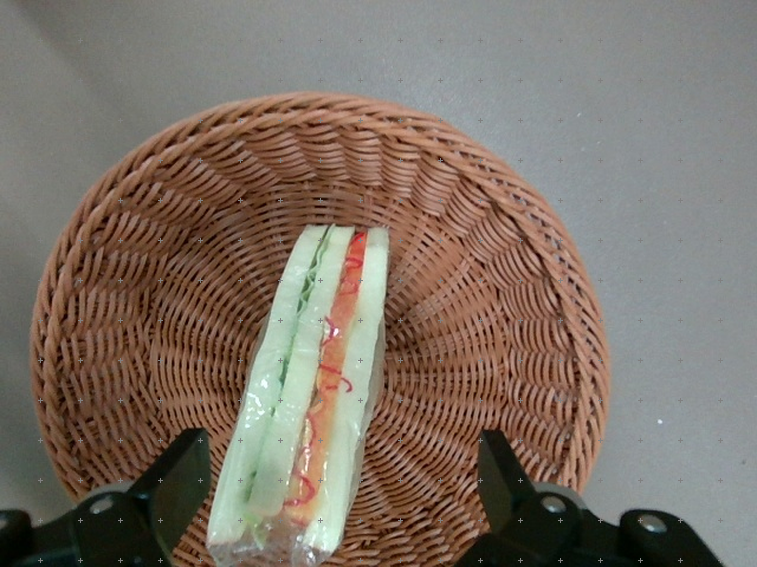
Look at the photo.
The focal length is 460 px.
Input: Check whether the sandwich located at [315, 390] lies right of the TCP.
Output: no
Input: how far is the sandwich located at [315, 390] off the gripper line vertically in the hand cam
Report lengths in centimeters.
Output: 0.8cm up
